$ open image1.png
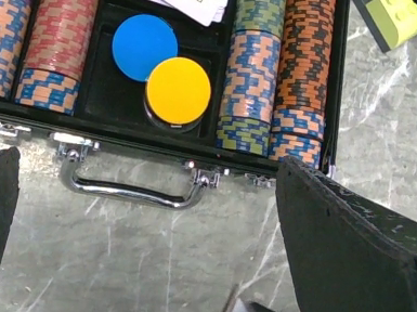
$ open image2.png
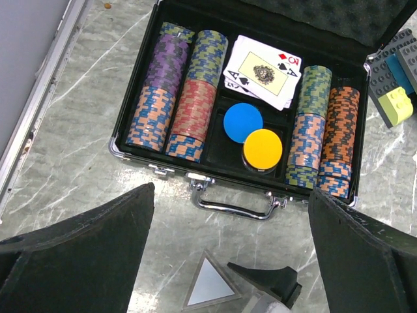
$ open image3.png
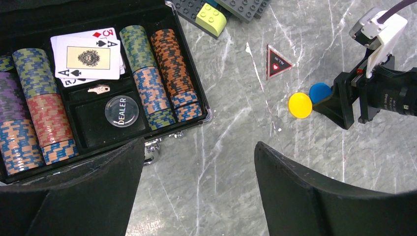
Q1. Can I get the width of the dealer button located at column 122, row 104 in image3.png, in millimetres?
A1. Something like 51 millimeters.

